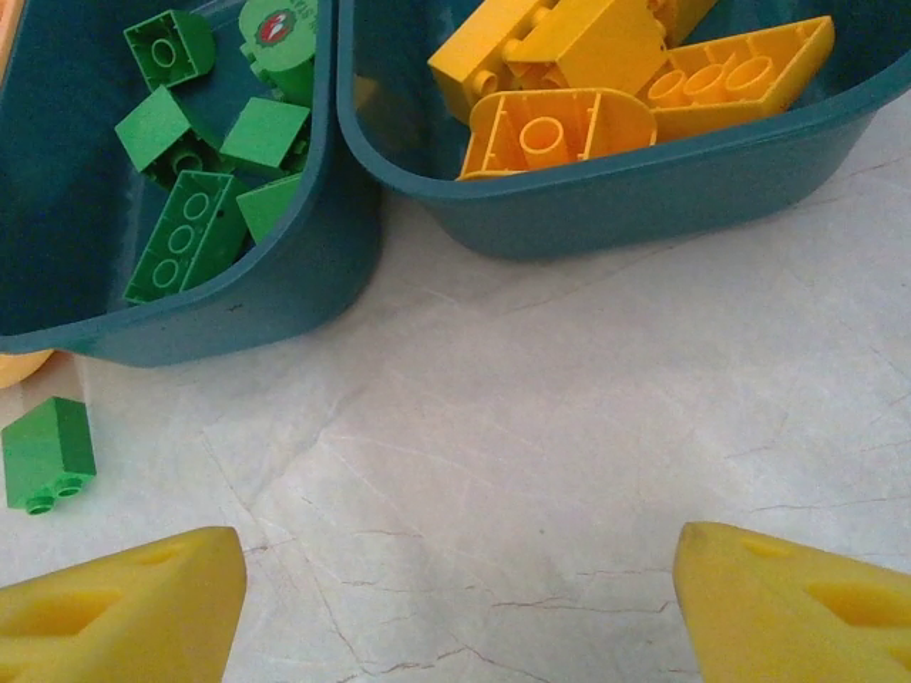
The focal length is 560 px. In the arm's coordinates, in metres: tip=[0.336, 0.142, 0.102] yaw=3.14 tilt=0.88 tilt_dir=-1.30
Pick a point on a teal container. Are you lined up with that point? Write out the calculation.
Teal container: pixel (641, 199)
Going straight down, the gripper lands at: (548, 559)
Gap right in the image ≈ 0.040 m
Gap up in the image ≈ 0.090 m
Image right, in the arm's axes = (cos(yaw), sin(yaw)) = (cos(3.14), sin(3.14)) = (-1.000, 0.002)
Image up, in the arm's axes = (-sin(yaw), cos(yaw)) = (-0.002, -1.000)
Move = gap right × image right + gap up × image up = 0.040 × (-1.000, 0.002) + 0.090 × (-0.002, -1.000) = (-0.040, -0.090) m
Target = tip + move = (0.336, 0.142) + (-0.040, -0.090) = (0.296, 0.052) m
Length of the move = √((-0.040)² + (-0.090)²) = 0.098 m
Lined up (within 0.02 m)? 0.098 ≥ 0.02, so no
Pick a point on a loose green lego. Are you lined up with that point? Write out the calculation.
Loose green lego: pixel (47, 453)
Going straight down, the gripper lands at: (548, 559)
Gap right in the image ≈ -0.206 m
Gap up in the image ≈ 0.044 m
Image right, in the arm's axes = (cos(yaw), sin(yaw)) = (cos(3.14), sin(3.14)) = (-1.000, 0.002)
Image up, in the arm's axes = (-sin(yaw), cos(yaw)) = (-0.002, -1.000)
Move = gap right × image right + gap up × image up = -0.206 × (-1.000, 0.002) + 0.044 × (-0.002, -1.000) = (0.206, -0.044) m
Target = tip + move = (0.336, 0.142) + (0.206, -0.044) = (0.542, 0.098) m
Length of the move = √(0.206² + (-0.044)²) = 0.211 m
Lined up (within 0.02 m)? 0.211 ≥ 0.02, so no
